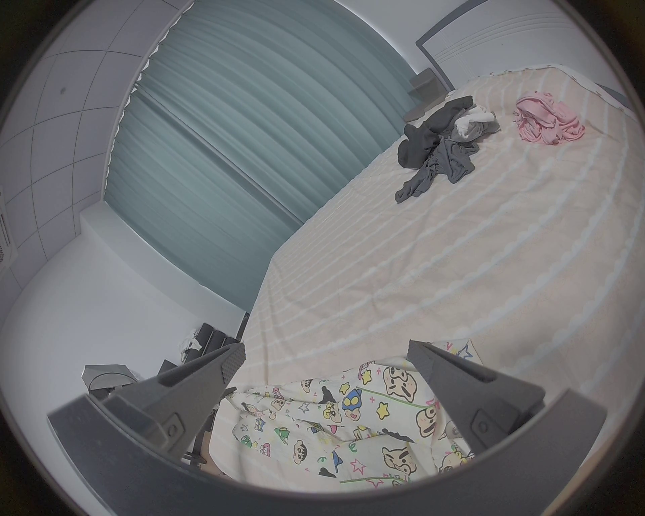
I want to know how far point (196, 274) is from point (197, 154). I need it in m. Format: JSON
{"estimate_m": 1.52}
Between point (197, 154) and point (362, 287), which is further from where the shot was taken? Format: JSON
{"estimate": "point (197, 154)"}
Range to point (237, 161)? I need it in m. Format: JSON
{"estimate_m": 1.32}
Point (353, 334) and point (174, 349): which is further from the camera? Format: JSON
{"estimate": "point (174, 349)"}
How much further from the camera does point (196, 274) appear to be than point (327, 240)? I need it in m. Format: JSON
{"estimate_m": 1.21}
